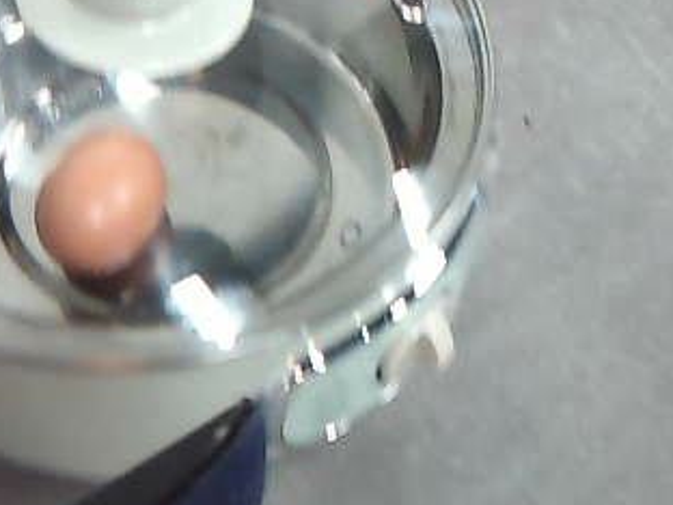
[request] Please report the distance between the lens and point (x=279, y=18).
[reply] About 43.5 centimetres
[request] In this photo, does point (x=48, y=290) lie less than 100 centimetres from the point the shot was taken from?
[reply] Yes
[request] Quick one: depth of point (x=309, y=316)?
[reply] About 30.5 centimetres
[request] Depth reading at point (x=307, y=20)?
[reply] About 43.3 centimetres
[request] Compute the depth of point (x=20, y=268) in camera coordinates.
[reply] About 40.7 centimetres
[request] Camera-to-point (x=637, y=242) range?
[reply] About 47.9 centimetres
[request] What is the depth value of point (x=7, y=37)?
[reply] About 41.4 centimetres
